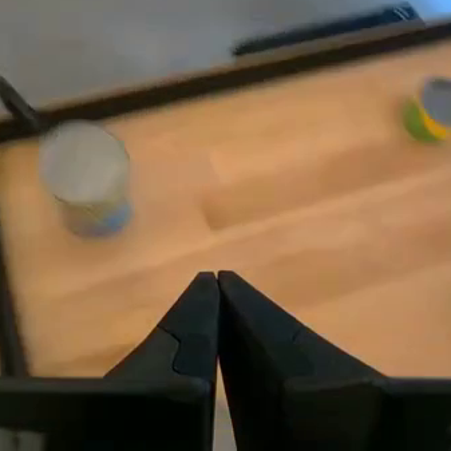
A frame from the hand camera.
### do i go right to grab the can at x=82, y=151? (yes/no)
no

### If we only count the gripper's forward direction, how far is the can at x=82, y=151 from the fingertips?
23.4 centimeters

